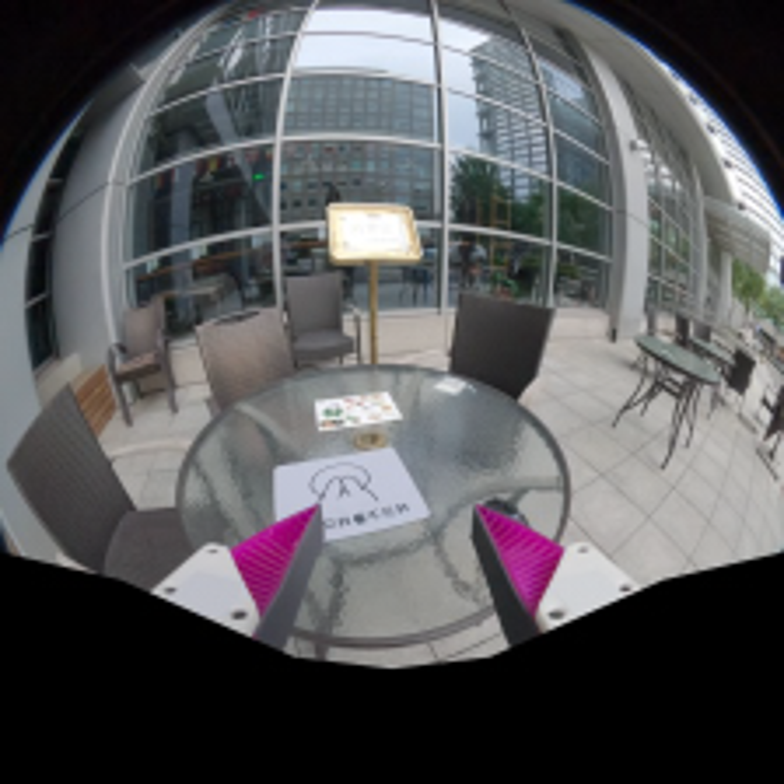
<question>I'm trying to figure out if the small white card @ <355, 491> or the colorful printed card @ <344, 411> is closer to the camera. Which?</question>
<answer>The small white card</answer>
